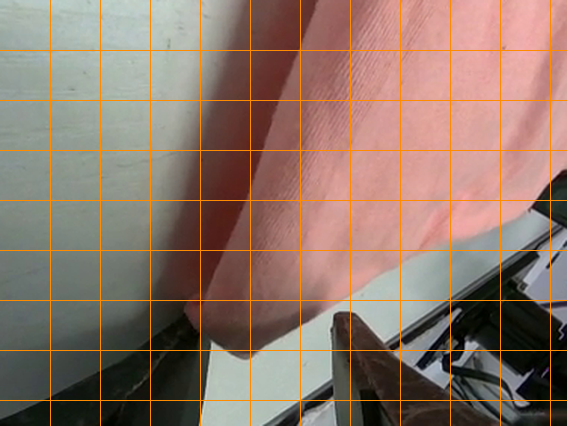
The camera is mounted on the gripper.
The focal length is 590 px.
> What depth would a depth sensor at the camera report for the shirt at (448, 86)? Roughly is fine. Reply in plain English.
That's 130 mm.
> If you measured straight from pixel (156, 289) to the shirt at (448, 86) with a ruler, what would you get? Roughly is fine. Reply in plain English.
77 mm or so.
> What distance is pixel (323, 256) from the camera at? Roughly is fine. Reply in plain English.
It's about 134 mm away.
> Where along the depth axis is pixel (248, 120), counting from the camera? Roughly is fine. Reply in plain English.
116 mm.
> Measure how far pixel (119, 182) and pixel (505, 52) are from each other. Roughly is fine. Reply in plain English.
95 mm or so.
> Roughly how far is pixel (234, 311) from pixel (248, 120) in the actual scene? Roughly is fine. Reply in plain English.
Best guess: 41 mm.
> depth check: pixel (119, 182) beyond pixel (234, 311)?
no
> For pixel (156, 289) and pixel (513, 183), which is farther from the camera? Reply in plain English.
Pixel (513, 183) is further away.
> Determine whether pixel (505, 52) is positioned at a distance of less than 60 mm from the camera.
no
